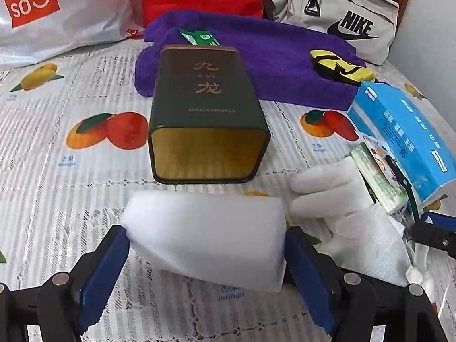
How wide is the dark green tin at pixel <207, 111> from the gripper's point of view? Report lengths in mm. I'd estimate 76 mm.
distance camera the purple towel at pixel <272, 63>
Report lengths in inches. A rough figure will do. About 13 in from the camera.
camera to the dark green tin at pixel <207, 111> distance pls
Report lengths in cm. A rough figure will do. I'd say 16 cm.
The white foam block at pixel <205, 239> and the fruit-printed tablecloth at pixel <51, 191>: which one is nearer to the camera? The white foam block is in front.
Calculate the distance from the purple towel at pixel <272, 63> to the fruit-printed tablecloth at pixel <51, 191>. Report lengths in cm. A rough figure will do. Somewhere around 33 cm.
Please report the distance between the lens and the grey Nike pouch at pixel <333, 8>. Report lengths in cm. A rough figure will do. It's roughly 36 cm from the lens.
